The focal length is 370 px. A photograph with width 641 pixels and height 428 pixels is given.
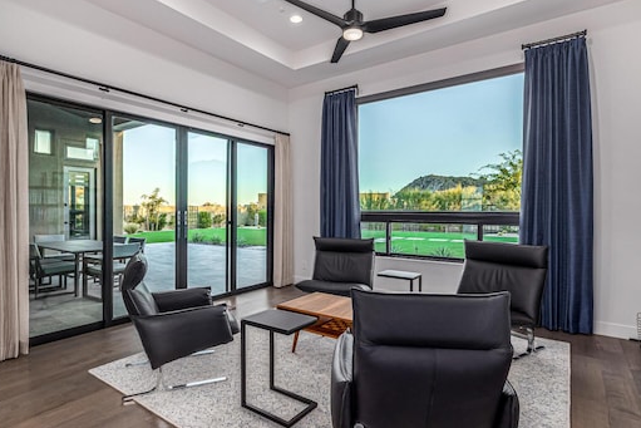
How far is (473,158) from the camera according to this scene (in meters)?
4.70

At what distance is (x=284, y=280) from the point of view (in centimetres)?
582

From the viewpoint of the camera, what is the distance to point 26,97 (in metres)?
3.10

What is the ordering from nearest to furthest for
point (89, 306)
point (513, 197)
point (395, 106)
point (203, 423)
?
1. point (203, 423)
2. point (89, 306)
3. point (513, 197)
4. point (395, 106)

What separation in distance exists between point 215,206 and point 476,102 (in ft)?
11.7

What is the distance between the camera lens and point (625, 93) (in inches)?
146

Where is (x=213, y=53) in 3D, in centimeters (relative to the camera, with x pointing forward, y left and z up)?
(464, 134, 201)

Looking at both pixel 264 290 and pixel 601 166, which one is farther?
pixel 264 290

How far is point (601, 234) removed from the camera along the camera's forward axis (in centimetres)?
380

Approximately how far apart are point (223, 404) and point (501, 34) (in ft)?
15.1

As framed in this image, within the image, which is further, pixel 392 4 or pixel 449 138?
pixel 449 138

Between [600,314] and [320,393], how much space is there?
10.1 ft

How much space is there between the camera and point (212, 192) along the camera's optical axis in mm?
4912

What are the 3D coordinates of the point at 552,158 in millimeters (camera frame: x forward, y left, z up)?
(3908, -2333, 556)

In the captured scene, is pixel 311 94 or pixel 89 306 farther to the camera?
pixel 311 94

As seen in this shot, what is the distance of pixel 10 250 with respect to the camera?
9.42 ft

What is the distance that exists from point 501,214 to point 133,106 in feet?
14.0

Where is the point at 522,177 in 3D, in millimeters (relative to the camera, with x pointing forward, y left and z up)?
(4117, -2147, 388)

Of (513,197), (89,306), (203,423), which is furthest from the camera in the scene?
(513,197)

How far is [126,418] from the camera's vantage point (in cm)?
213

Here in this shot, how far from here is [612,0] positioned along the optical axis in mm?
3695

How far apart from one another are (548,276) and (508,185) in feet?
3.59

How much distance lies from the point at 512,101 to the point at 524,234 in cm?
156
